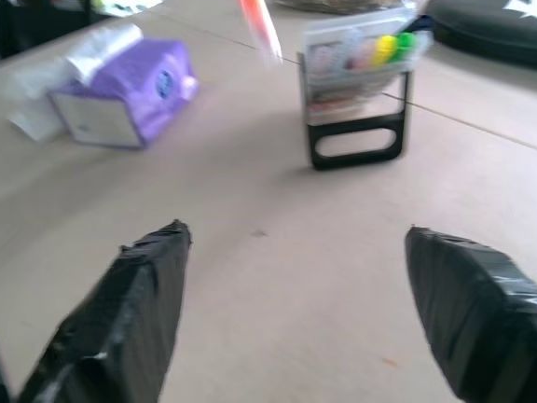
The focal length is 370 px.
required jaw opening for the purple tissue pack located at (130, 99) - 3.3 inches
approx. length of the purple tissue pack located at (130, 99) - 5.5 inches
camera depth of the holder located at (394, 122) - 10.4 inches
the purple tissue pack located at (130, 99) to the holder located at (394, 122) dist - 8.6 inches
